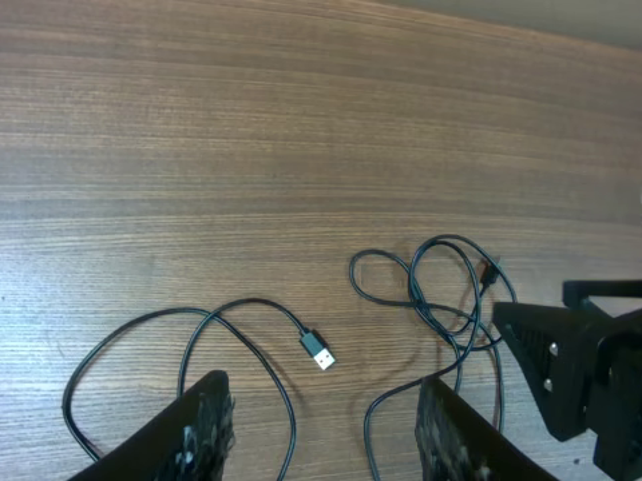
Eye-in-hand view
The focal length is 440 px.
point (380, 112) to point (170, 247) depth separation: 7.6 centimetres
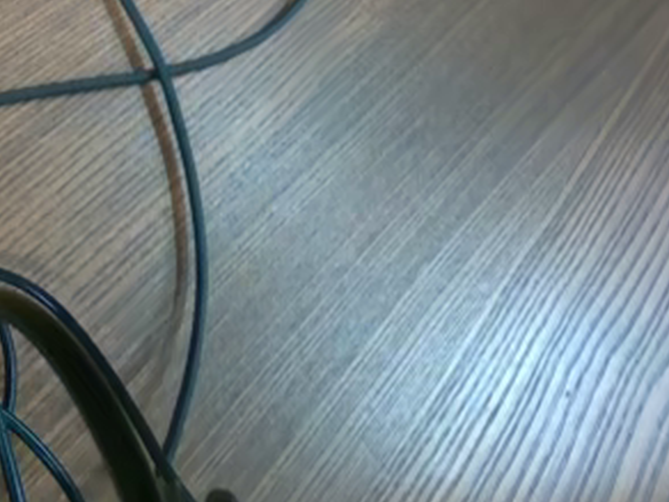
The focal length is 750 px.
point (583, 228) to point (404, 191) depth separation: 6.6 centimetres
